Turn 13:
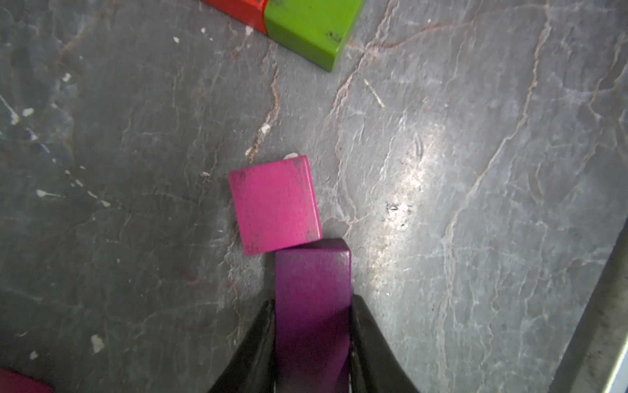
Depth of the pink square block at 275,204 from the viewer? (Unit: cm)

8.1

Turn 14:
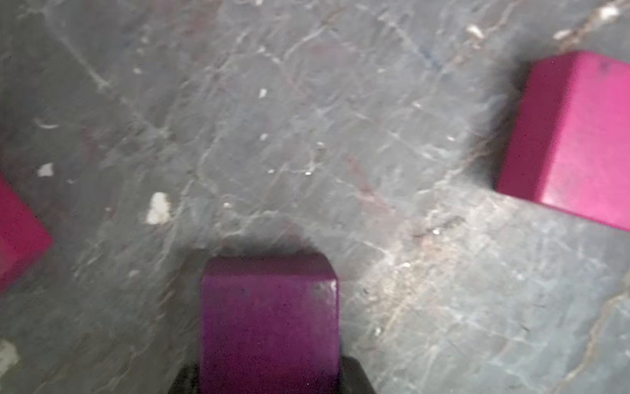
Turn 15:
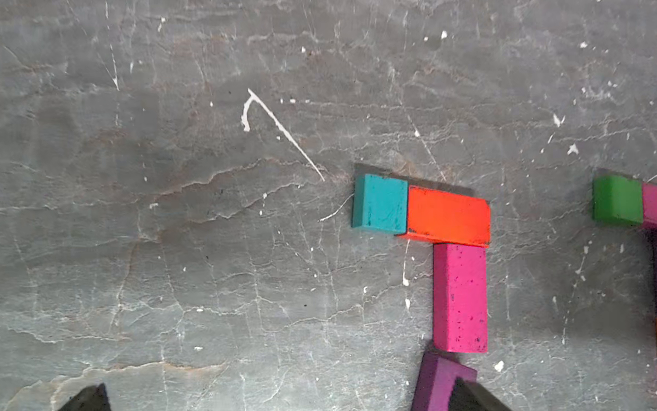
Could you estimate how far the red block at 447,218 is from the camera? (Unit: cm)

23.6

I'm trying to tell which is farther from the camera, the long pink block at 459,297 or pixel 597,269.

pixel 597,269

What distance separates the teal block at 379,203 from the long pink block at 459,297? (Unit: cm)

7.4

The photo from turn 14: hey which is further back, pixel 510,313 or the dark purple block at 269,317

pixel 510,313

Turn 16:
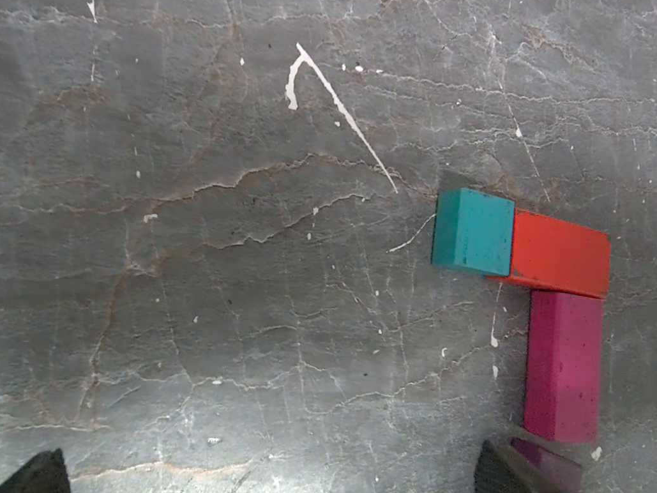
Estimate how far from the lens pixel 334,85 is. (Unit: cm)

17.6

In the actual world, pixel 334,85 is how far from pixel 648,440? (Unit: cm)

24.1

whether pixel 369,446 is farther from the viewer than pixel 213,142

yes

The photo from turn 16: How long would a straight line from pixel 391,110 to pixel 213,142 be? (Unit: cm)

7.9

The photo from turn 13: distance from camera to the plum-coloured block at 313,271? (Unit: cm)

8.1

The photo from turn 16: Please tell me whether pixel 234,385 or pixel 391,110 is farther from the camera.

pixel 391,110

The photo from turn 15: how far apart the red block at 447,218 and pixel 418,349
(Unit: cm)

7.9

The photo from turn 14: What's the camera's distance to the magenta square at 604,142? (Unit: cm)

8.8

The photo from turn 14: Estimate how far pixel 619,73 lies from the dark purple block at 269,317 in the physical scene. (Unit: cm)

8.4

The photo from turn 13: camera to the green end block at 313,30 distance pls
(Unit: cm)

8.1

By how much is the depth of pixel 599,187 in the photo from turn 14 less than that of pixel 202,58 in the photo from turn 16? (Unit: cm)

6.2

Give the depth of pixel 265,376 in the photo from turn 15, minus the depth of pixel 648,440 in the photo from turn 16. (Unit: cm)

-5.9

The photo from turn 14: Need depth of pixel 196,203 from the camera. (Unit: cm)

9.3

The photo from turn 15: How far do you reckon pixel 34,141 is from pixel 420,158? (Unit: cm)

23.2

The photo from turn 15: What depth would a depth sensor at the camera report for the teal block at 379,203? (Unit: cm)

22.0

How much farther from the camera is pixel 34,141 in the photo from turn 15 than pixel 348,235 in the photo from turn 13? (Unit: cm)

7.0

